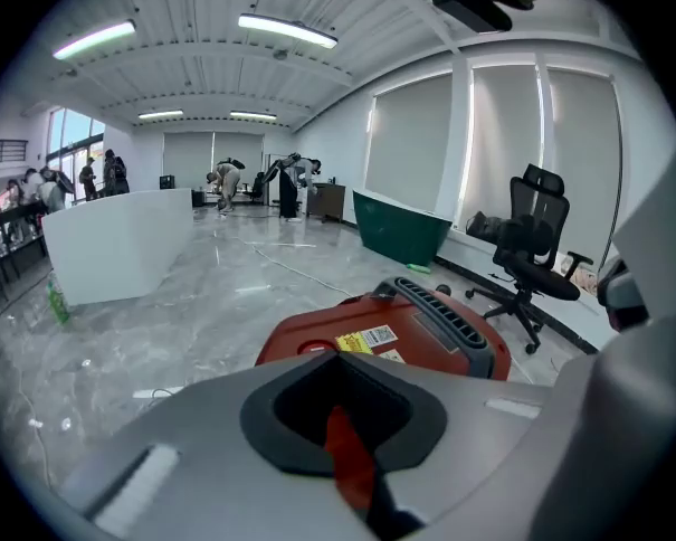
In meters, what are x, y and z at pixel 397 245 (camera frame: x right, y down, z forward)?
(0.600, -0.255, 1.640)

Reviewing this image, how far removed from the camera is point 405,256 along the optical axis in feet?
5.356

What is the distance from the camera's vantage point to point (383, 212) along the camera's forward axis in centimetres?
161.3

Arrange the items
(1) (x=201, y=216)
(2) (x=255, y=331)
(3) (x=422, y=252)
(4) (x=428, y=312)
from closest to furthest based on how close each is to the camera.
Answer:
(4) (x=428, y=312) < (2) (x=255, y=331) < (3) (x=422, y=252) < (1) (x=201, y=216)

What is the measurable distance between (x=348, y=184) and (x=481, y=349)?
11.879ft

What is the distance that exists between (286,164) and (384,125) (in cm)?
181.6

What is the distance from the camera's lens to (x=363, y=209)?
1.813m

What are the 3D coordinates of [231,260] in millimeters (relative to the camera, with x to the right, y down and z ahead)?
(-841, -75, 1193)

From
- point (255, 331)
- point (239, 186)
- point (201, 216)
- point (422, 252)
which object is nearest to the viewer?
point (255, 331)

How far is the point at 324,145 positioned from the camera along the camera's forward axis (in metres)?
3.619

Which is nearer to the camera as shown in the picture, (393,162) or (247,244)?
(247,244)

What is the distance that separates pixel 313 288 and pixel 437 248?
1.316 metres

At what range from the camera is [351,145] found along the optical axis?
115.16 inches

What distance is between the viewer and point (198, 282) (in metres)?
0.861

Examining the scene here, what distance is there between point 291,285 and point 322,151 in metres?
4.141

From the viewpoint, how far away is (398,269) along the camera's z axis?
1.477m

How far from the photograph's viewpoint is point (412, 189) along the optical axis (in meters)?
2.224

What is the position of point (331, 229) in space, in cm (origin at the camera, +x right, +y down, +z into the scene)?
(-11.1, -68.5, 275.2)

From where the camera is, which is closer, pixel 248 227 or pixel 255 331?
pixel 255 331

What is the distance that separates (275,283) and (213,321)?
0.431 metres

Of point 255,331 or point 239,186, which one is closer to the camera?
point 255,331

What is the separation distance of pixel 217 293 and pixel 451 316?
1.035m

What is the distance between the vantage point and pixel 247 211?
382.5cm
